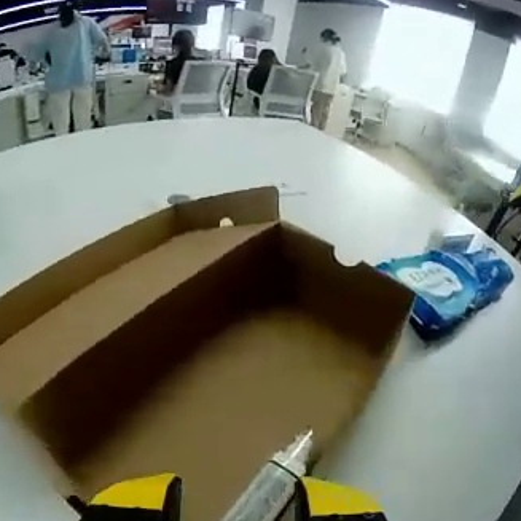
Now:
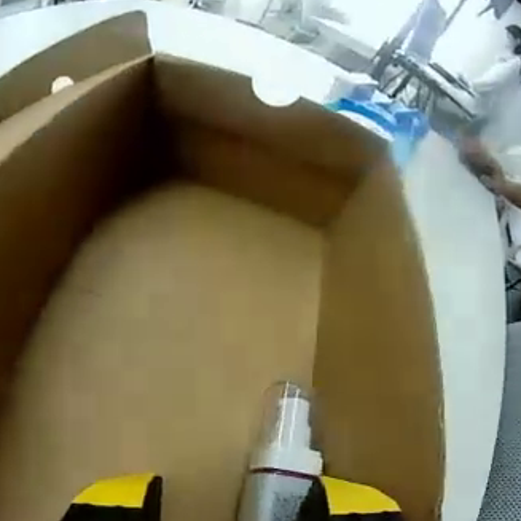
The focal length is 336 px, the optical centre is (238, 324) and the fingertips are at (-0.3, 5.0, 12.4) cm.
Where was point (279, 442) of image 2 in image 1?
[283, 454]
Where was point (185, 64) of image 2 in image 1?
[298, 231]
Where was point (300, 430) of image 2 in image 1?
[300, 453]
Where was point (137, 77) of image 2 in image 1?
[269, 236]
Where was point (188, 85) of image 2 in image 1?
[299, 244]
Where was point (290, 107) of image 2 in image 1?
[355, 268]
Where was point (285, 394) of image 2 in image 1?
[302, 433]
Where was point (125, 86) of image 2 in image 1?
[260, 241]
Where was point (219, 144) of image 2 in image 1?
[316, 284]
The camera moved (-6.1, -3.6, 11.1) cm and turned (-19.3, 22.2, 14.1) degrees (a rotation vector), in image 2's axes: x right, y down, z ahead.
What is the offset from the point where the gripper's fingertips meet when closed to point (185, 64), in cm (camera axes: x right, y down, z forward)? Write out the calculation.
Match in image 1: (298, 231)
Lens distortion: too large to triangulate
Depth ≈ 14.5 cm
Right of the camera ≈ -3.0 cm
Down from the camera ≈ -14.6 cm
Offset = (right, down, depth) - fingertips = (-3.0, -14.6, 14.5) - (-0.3, 5.0, 12.4) = (-2.7, -19.6, 2.1) cm
Between the fingers? no
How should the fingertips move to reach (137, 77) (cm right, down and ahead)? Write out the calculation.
Match in image 1: (269, 236)
Lens distortion: too large to triangulate
Depth ≈ 14.0 cm
Right of the camera ≈ -5.5 cm
Down from the camera ≈ -13.5 cm
Offset = (right, down, depth) - fingertips = (-5.5, -13.5, 14.0) - (-0.3, 5.0, 12.4) = (-5.2, -18.5, 1.6) cm
Between the fingers? no
